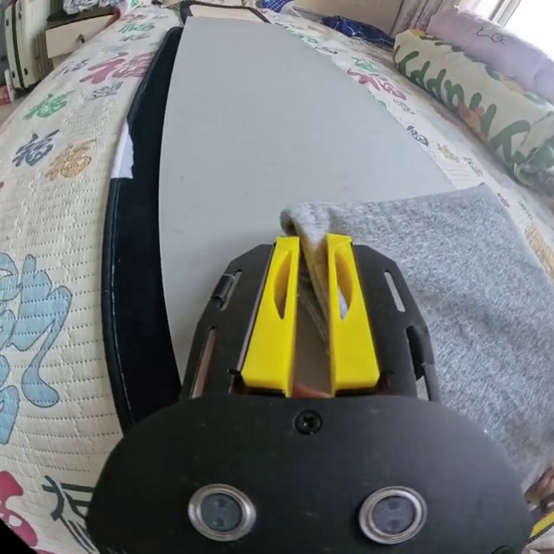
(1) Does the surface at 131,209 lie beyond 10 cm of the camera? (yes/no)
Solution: yes
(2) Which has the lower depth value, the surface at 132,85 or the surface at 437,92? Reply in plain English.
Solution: The closer one is the surface at 132,85.
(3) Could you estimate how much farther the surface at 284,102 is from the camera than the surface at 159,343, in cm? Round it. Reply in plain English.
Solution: The gap is 21 cm.
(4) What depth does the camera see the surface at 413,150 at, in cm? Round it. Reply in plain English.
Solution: Roughly 46 cm.
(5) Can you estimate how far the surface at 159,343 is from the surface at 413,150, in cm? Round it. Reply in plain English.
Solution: About 61 cm apart.
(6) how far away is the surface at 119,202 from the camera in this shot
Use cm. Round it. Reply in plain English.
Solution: 27 cm, roughly.
